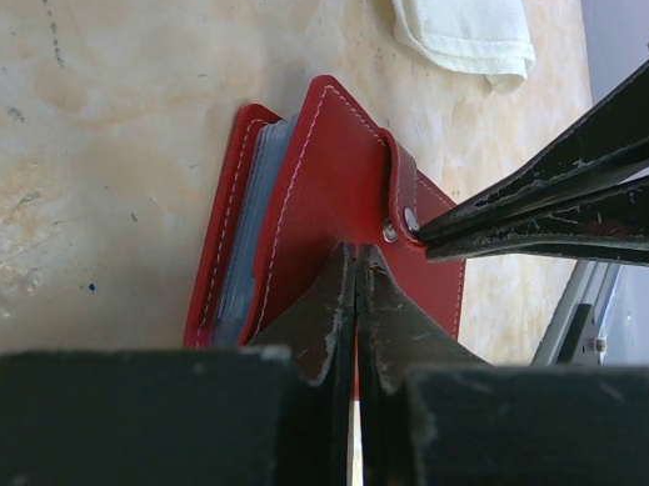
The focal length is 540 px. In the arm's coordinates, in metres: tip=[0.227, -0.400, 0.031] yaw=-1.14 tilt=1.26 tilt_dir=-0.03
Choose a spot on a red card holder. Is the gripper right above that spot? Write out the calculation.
Red card holder: pixel (353, 189)
Going straight down, the gripper lands at: (356, 256)
Gap right in the picture ≈ 0.001 m
Gap up in the picture ≈ 0.018 m
Picture right, in the arm's axes = (cos(yaw), sin(yaw)) = (cos(-1.14), sin(-1.14)) = (0.418, -0.909)
Picture up, in the arm's axes = (-sin(yaw), cos(yaw)) = (0.909, 0.418)
Move = gap right × picture right + gap up × picture up = 0.001 × (0.418, -0.909) + 0.018 × (0.909, 0.418) = (0.017, 0.007) m
Goal = tip + move = (0.227, -0.400) + (0.017, 0.007) = (0.244, -0.393) m
Length of the move = √(0.017² + 0.007²) = 0.018 m
Lined up (within 0.02 m)? 0.018 < 0.02, so yes
